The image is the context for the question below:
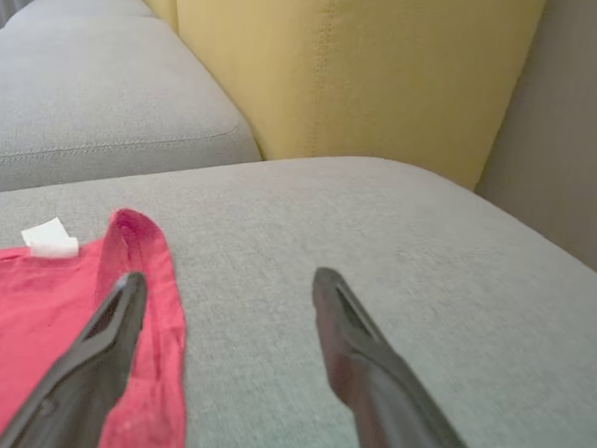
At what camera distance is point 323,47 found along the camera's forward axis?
1.592ft

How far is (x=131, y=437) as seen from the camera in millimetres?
134

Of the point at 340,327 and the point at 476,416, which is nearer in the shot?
the point at 340,327

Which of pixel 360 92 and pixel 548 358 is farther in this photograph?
pixel 360 92

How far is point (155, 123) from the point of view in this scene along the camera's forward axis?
52.6cm

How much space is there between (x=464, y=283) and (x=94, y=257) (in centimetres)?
21.3

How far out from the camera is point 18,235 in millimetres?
240

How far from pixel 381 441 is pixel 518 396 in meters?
0.152

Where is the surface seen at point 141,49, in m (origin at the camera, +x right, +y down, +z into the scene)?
(-0.314, -0.351, 0.809)

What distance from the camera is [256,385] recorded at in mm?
172

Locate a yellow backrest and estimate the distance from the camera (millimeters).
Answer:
(357, 23), 469 millimeters

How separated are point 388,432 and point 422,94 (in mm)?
519

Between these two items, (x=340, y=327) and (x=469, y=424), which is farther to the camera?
(x=469, y=424)

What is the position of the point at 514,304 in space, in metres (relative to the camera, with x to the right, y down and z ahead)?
(0.117, 0.045, 0.246)

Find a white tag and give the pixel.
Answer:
(49,240)

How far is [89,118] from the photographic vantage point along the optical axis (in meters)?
0.506

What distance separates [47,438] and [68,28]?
118.5 centimetres

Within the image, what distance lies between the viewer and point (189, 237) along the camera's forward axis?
25.8 cm

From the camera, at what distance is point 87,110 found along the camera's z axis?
52.0 centimetres
